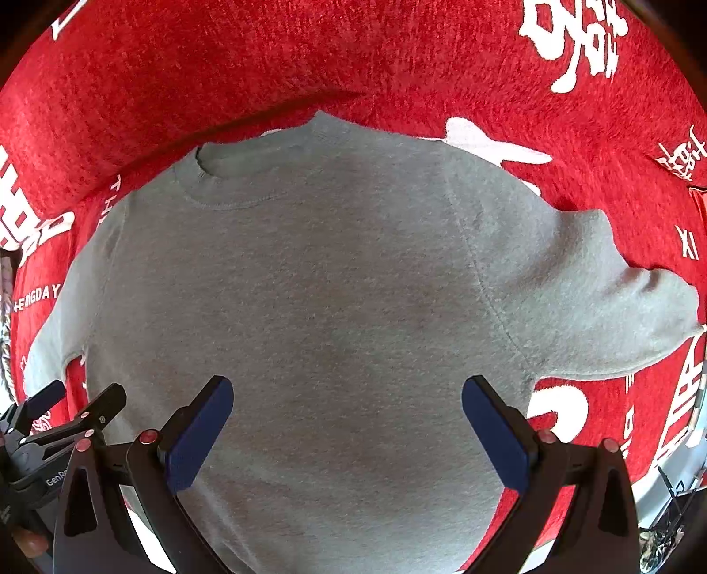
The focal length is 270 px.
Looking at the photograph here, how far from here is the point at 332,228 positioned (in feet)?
0.572

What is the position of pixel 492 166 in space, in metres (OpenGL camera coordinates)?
(0.110, 0.101, -0.169)

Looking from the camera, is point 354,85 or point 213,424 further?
point 354,85

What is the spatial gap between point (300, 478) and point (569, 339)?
0.207 meters

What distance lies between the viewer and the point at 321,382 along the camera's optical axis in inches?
6.25

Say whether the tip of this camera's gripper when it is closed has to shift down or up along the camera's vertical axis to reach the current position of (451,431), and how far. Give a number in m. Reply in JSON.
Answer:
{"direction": "down", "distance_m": 0.044}

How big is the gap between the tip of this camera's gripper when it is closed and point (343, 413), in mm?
41

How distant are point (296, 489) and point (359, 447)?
5.6 cm

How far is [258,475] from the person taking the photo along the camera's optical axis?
0.150m

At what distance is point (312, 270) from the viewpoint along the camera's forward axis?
172mm

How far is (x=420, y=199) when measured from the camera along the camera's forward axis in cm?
17.0

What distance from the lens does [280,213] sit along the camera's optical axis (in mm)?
180

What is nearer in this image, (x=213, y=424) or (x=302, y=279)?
(x=213, y=424)

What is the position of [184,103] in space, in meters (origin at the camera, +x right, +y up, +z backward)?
(-0.133, 0.159, -0.147)

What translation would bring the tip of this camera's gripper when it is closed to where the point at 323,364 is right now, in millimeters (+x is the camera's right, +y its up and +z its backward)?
(-16, -3, -31)

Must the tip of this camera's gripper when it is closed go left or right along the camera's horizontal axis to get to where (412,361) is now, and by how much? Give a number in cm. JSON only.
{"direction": "right", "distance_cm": 3.7}

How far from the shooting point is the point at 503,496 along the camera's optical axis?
140 millimetres

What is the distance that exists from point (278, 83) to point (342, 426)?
0.240 metres

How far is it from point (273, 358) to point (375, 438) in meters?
0.080

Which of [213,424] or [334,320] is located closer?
[213,424]

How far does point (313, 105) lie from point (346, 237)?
132 mm

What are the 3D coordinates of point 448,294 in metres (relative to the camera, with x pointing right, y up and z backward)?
(0.061, 0.003, -0.160)

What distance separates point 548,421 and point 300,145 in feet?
0.932

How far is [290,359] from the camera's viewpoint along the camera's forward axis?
0.163 m

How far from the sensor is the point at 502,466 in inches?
2.53
